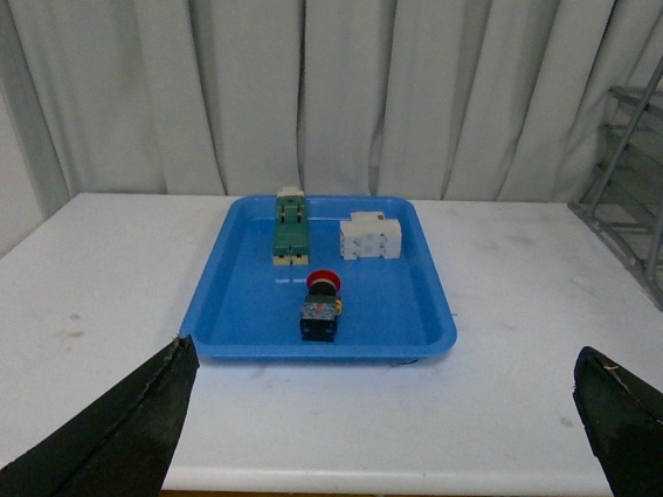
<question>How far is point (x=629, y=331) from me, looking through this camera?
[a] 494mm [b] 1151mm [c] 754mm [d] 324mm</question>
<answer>a</answer>
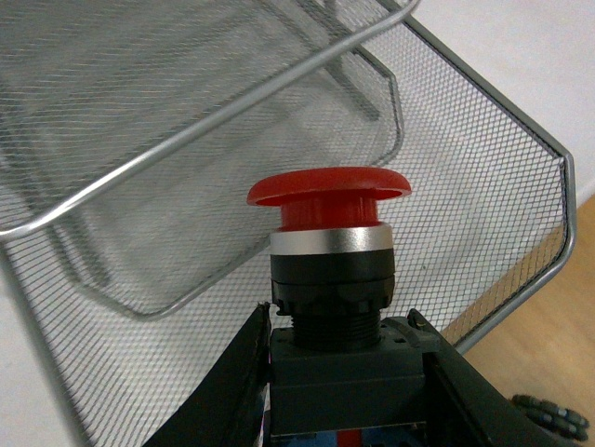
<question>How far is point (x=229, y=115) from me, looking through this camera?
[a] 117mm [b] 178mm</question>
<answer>b</answer>
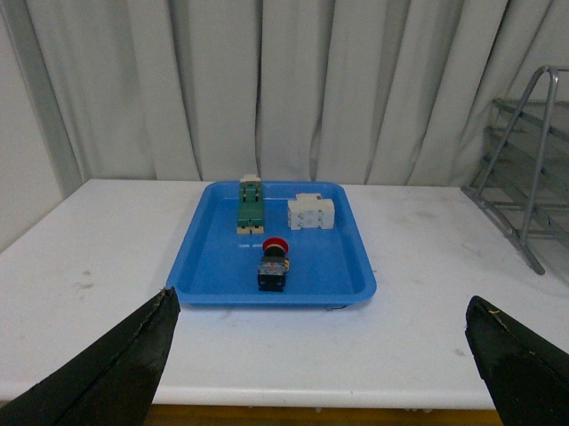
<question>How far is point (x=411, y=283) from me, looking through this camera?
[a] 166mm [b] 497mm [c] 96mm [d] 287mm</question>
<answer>b</answer>
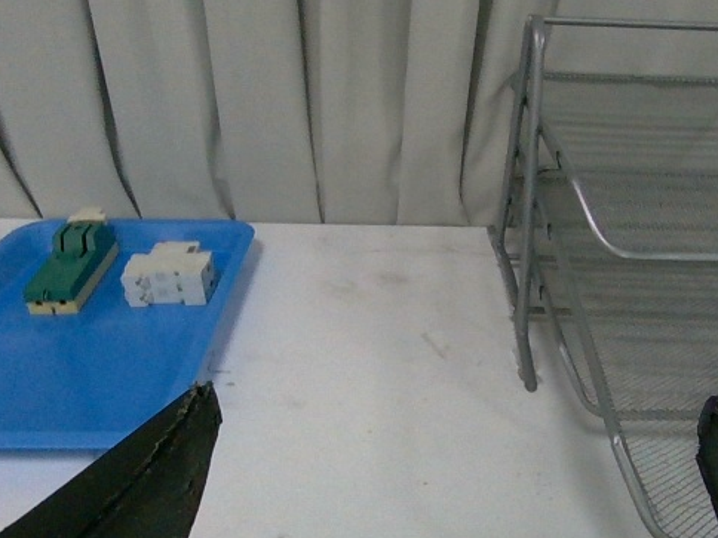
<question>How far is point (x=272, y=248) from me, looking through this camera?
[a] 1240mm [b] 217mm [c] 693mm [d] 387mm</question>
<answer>c</answer>
